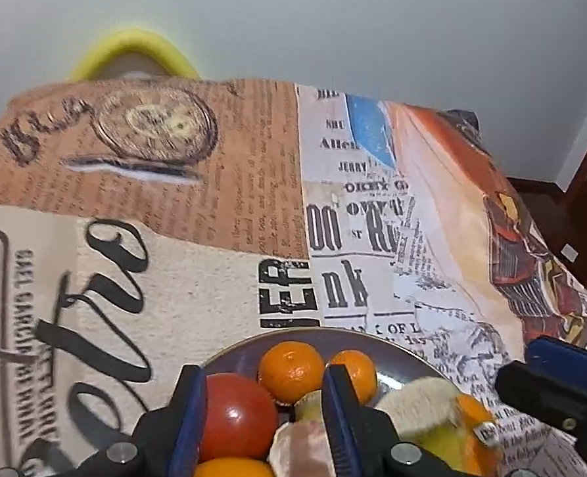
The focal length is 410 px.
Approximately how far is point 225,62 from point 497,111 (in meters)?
1.125

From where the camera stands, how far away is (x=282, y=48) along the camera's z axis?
1.127 meters

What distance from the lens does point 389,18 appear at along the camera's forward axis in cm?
113.3

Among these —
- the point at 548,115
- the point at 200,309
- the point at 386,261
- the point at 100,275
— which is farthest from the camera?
the point at 548,115

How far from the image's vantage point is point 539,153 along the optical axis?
1.746m

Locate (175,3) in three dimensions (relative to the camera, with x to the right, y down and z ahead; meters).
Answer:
(-0.310, -0.653, 0.942)

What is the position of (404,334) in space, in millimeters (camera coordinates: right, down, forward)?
(78, 66, 270)

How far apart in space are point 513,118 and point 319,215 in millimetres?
1593

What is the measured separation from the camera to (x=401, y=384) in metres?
0.225

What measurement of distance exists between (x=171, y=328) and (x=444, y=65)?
1401mm

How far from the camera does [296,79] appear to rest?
1208 millimetres

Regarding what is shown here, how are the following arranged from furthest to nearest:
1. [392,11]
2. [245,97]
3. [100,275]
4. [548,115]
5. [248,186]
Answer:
[548,115] → [392,11] → [245,97] → [248,186] → [100,275]

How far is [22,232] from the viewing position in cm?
25.5

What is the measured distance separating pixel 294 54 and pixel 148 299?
1081 mm

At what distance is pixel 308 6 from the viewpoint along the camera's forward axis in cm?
105.3

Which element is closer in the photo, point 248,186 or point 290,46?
point 248,186

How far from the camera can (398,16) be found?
1.134 metres

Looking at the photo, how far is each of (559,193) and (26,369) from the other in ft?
7.837

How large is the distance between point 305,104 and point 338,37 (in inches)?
32.21

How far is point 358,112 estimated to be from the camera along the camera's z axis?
477mm

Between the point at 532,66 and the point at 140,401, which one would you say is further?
the point at 532,66

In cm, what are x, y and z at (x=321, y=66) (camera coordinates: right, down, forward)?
(9.2, -54.7, 119.9)

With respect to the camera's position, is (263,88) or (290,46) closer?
(263,88)
